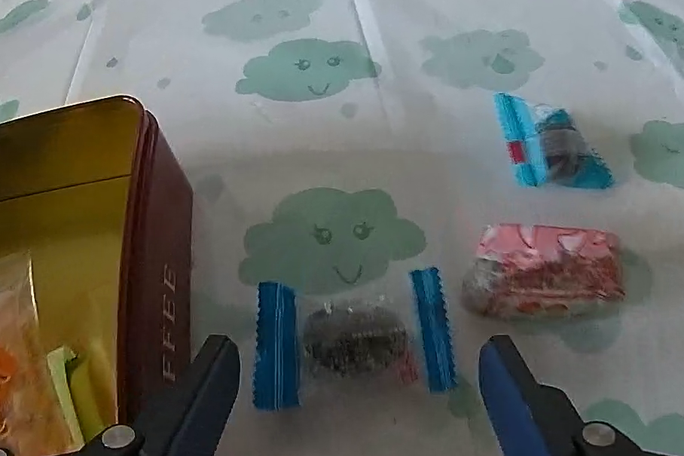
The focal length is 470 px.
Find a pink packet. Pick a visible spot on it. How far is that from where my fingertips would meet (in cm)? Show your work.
Where the fingertips would meet: at (360, 345), depth ≈ 13.1 cm
Pink packet: at (545, 273), depth ≈ 13.2 cm
Ahead = object depth - fingertip depth = 13.2 - 13.1 = 0.1 cm
Right of the fingertips ≈ 5.6 cm
Down from the fingertips ≈ -2.0 cm
Straight-line distance = √(ahead² + right² + down²) = √(0.1² + 5.6² + (-2.0)²) = 5.9 cm
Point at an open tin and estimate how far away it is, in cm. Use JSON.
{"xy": [165, 241], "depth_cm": 14.3}
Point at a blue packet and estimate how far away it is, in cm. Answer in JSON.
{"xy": [553, 140], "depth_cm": 16.2}
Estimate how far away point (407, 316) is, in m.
0.143
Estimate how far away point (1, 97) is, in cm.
21.9
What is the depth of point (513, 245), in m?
0.137
